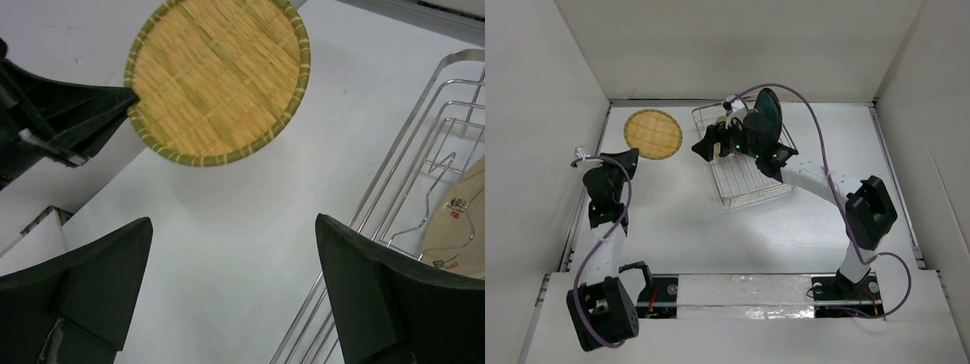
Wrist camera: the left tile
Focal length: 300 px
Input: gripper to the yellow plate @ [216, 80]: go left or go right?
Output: left
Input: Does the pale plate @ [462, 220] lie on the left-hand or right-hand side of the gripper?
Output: right
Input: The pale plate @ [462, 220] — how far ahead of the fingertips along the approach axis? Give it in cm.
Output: 8
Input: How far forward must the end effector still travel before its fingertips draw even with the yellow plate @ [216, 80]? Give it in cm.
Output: 16
